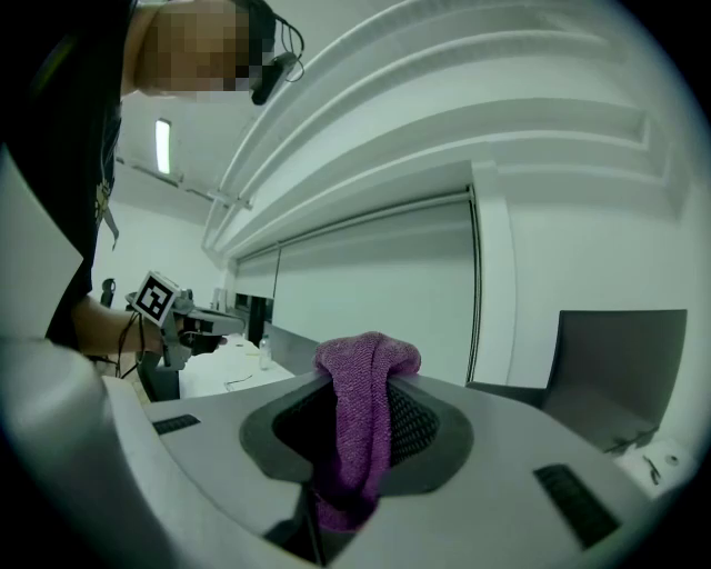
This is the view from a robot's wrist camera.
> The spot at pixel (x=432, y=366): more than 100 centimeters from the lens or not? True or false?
False.
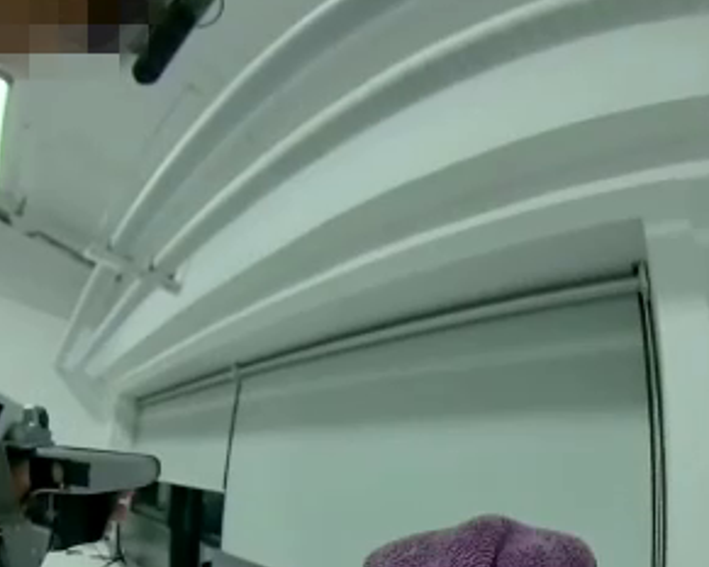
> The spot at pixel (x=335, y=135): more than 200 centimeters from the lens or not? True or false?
False.
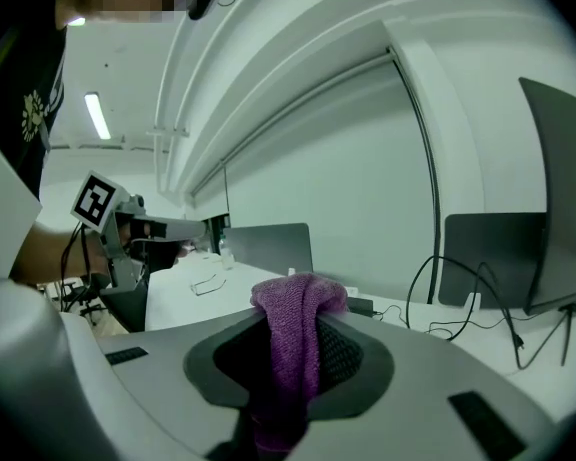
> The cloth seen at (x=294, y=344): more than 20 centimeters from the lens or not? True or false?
False.
